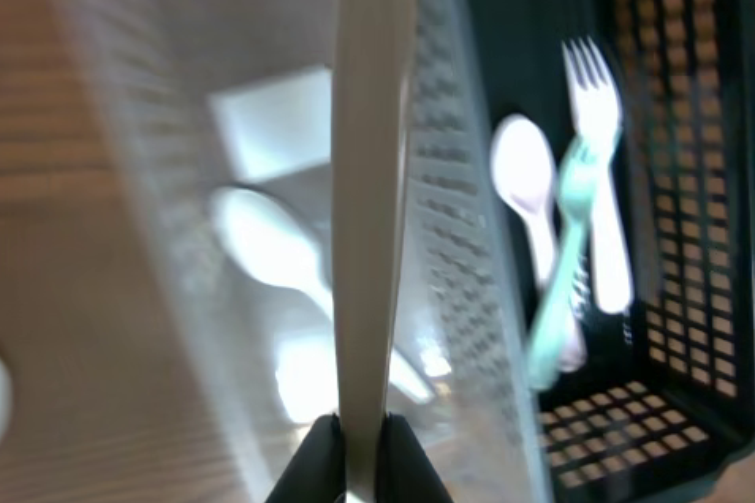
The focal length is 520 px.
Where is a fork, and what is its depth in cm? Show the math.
Location: (594, 100)
Edges: (561, 350), (596, 46)
Span in the image = sqrt((596 - 561)**2 + (350 - 46)**2) = 306 px
Real span ~ 17.3 cm
Depth = focal length * real span / span in the image = 520 * 17.3 / 306 = 29.4 cm
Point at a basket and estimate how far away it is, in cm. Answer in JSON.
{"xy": [654, 416], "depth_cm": 28.9}
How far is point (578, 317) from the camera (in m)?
0.31
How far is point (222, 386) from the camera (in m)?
0.29
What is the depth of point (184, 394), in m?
0.29
